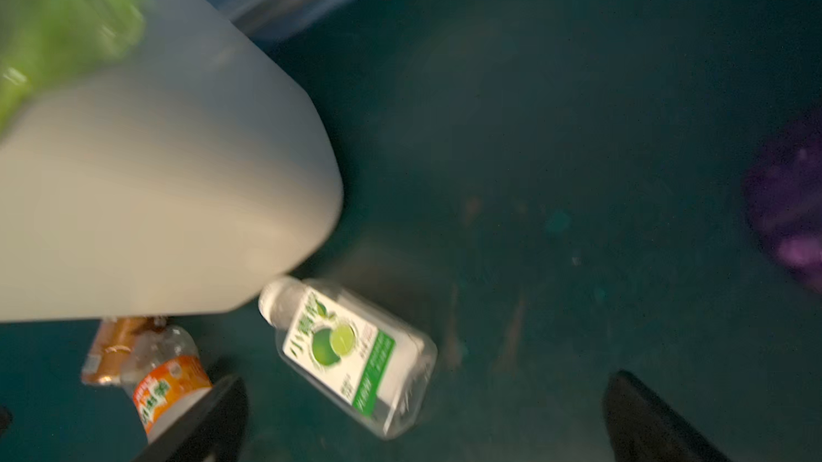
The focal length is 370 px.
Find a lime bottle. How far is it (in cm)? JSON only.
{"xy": [367, 359], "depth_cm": 27.1}
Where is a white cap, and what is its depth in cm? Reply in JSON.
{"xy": [267, 297], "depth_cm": 32.5}
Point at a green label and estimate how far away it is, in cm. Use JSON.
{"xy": [363, 403], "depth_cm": 26.1}
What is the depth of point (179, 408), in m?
0.315
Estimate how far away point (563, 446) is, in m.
0.240
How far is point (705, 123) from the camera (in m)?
0.259
